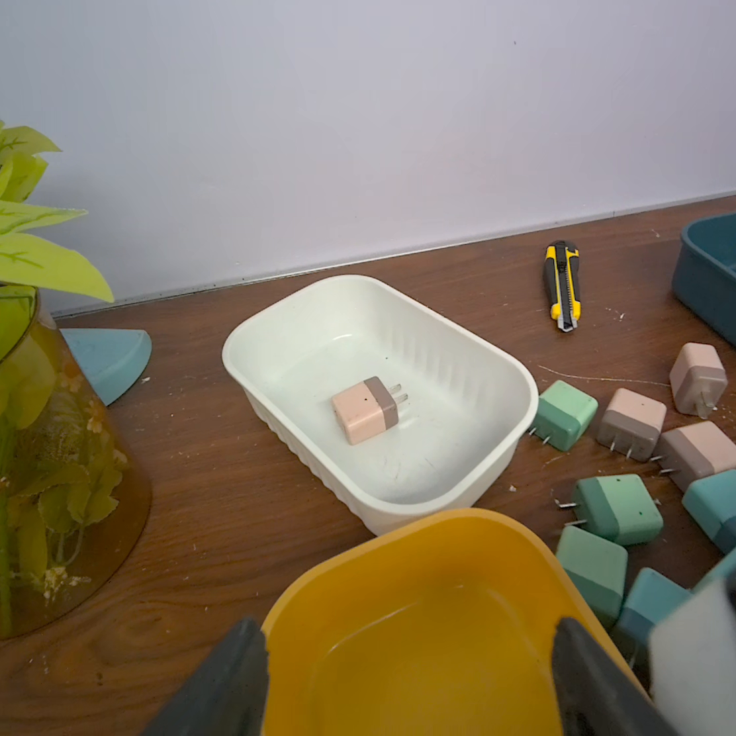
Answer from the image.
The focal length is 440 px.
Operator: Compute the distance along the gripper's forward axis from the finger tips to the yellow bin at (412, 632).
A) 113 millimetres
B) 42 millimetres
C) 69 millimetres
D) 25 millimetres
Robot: A
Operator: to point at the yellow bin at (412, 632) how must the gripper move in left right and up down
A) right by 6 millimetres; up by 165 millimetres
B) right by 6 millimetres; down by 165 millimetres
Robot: B
